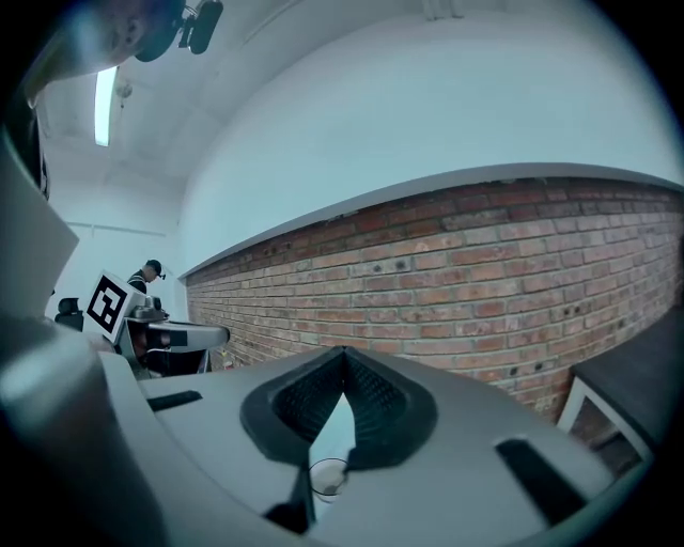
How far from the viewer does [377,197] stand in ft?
1.597

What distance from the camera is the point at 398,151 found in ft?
1.339

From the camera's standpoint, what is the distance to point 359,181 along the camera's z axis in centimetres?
46.7

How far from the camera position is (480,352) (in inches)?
15.54

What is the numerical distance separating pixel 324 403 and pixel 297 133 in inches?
36.67

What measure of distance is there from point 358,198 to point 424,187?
0.686 feet

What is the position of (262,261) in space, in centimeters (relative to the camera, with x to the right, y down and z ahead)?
(-47.9, -5.6, 89.9)

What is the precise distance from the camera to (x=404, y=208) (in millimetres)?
532

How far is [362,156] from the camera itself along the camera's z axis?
1.515ft

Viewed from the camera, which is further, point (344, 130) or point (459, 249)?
point (344, 130)

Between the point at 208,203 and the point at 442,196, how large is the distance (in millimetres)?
1677

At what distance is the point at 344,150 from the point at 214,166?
156.1 centimetres

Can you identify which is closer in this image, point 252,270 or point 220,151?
point 252,270

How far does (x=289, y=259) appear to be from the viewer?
0.788 metres

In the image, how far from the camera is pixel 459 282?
0.446 meters

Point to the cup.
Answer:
(326,479)

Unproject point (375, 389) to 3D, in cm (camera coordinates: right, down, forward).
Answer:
(1.6, 5.7, 6.6)

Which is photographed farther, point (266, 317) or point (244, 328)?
point (244, 328)
